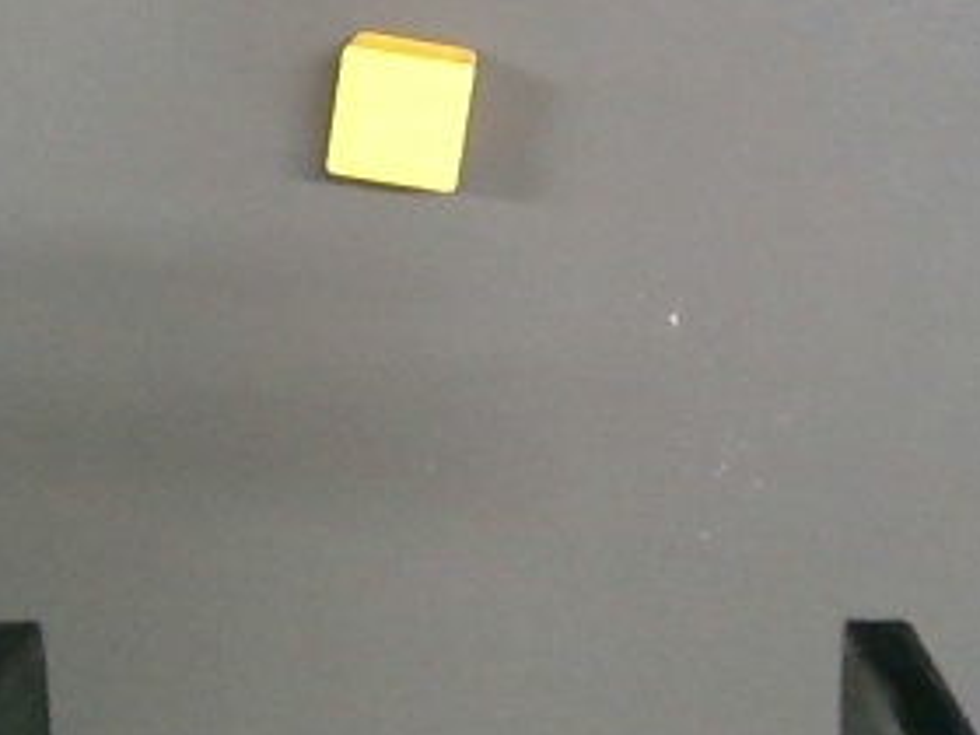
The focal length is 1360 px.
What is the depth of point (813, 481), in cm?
60.8
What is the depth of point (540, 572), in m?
0.62
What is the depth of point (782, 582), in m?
0.62
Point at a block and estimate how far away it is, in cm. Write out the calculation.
Position in the image: (407, 89)
Edges: (390, 182), (412, 40)
Apparent size = sqrt((412 - 390)^2 + (182 - 40)^2) = 144 px
Actual size ≈ 5.5 cm
Depth = focal length * actual size / apparent size = 1360 * 5.5 / 144 = 51.9 cm
